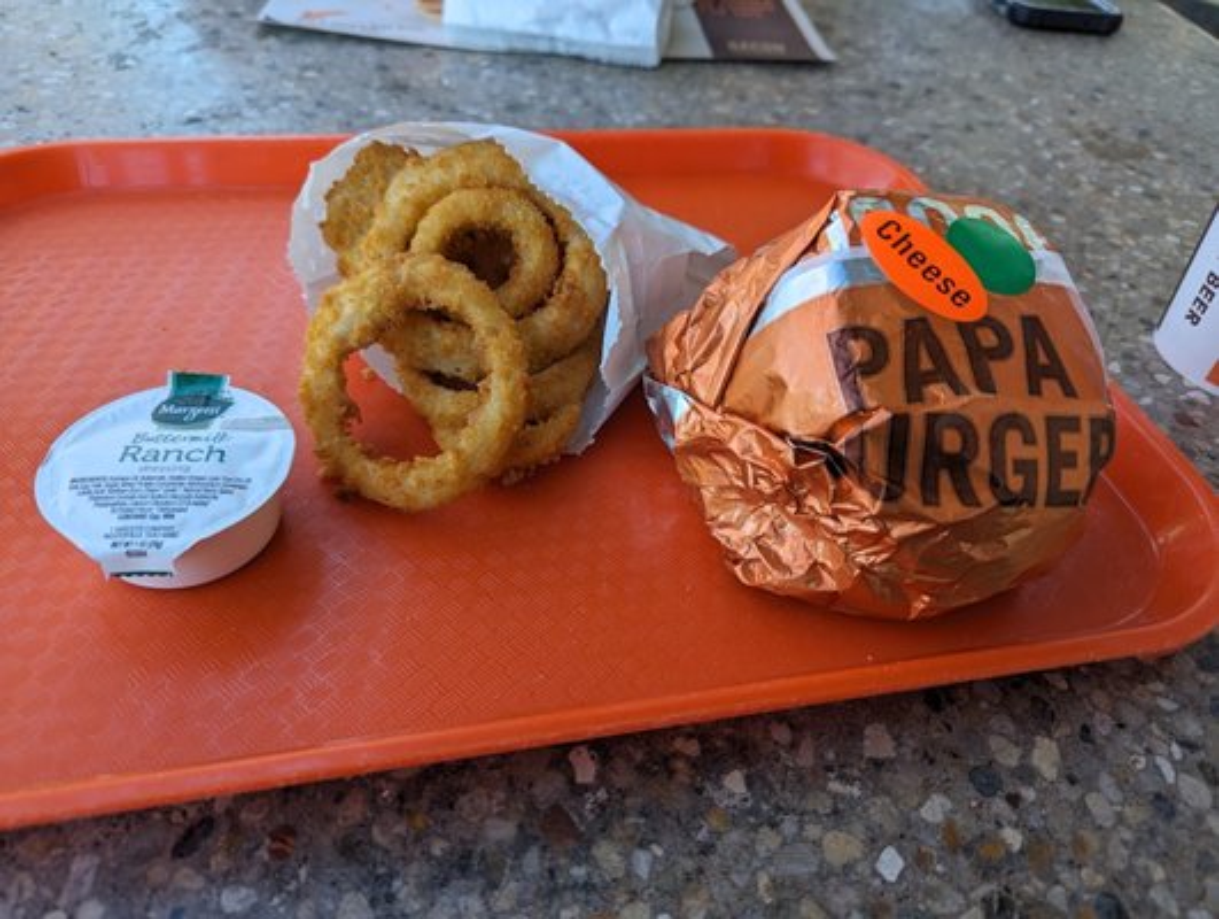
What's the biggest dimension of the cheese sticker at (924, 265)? 3.8 cm
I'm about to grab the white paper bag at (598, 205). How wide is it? 12.7 cm
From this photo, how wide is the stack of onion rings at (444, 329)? 8.3 cm
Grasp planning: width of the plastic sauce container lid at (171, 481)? 6.7 cm
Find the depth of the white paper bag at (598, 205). 43.5 cm
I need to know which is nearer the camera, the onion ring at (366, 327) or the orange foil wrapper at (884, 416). The orange foil wrapper
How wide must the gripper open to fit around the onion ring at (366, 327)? 6.1 cm
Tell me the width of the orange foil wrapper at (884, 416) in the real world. 11.4 cm
